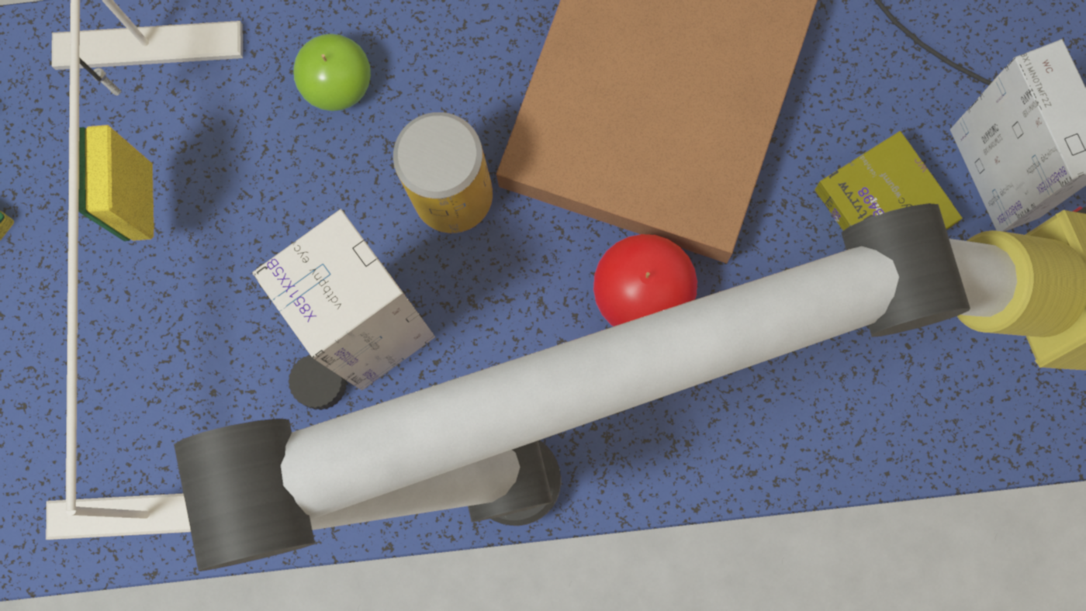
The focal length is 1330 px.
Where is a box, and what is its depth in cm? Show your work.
Position in the image: (344, 302)
Endpoints: (299, 337), (387, 272)
Size in pixels = sqrt((387 - 299)**2 + (337 - 272)**2) = 109 px
True size ~ 7.2 cm
Depth = focal length * true size / size in pixels = 1330 * 7.2 / 109 = 87.9 cm
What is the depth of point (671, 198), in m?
1.050
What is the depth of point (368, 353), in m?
0.972
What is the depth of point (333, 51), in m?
1.063
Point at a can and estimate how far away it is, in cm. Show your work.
Position in the image: (444, 171)
Endpoints: (403, 186), (484, 159)
Size in pixels = sqrt((484 - 403)**2 + (186 - 159)**2) = 85 px
True size ~ 6.3 cm
Depth = focal length * true size / size in pixels = 1330 * 6.3 / 85 = 98.6 cm
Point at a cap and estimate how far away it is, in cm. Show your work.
Position in the image: (316, 384)
Endpoints: (291, 369), (337, 402)
Size in pixels = sqrt((337 - 291)**2 + (402 - 369)**2) = 57 px
True size ~ 4.6 cm
Depth = focal length * true size / size in pixels = 1330 * 4.6 / 57 = 107.3 cm
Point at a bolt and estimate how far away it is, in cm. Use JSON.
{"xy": [107, 81], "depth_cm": 101.4}
